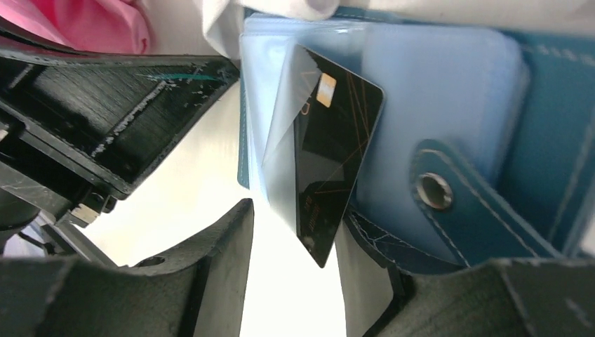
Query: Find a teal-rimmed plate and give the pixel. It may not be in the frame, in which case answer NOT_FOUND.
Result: NOT_FOUND
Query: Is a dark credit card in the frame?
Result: Yes
